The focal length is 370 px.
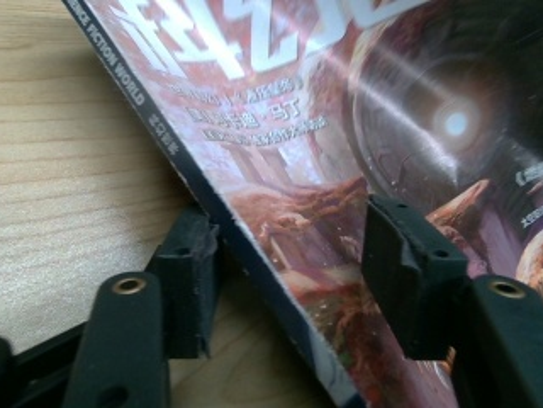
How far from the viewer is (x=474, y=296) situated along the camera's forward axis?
2.60 inches

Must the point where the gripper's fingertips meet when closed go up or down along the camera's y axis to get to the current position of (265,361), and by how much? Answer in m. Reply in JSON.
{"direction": "down", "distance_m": 0.040}

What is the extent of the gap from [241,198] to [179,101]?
1.22 inches

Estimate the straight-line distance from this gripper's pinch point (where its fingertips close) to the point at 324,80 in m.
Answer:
0.05

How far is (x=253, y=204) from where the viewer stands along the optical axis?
0.319 feet

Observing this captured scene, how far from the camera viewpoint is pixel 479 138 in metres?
0.14

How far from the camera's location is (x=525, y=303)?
63 mm

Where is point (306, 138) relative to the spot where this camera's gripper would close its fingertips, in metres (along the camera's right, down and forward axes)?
(0.005, -0.023, 0.007)

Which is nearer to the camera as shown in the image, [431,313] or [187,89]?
[431,313]

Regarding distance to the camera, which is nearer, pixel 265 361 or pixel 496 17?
pixel 265 361

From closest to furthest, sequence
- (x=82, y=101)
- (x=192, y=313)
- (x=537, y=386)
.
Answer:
(x=537, y=386), (x=192, y=313), (x=82, y=101)

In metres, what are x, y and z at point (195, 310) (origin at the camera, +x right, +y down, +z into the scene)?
(-0.014, 0.020, 0.068)

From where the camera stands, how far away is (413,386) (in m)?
0.09

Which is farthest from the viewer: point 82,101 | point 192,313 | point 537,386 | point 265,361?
point 82,101

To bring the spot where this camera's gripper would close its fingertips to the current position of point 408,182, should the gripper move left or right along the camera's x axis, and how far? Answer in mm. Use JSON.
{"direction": "right", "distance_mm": 41}

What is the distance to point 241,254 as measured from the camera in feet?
0.26

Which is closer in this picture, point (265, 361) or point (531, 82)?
point (265, 361)

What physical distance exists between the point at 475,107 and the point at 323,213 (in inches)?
3.13

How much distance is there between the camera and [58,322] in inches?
3.31

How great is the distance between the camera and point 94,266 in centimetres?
9.4

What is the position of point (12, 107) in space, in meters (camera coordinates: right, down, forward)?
(-0.079, -0.029, 0.109)

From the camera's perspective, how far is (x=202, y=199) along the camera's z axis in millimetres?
82

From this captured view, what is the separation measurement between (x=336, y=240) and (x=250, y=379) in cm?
4.4

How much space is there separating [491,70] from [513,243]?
6.2 centimetres

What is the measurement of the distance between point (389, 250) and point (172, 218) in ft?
0.21

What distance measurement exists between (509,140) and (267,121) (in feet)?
0.32

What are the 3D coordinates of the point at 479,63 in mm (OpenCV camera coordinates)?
(74, -50, 132)
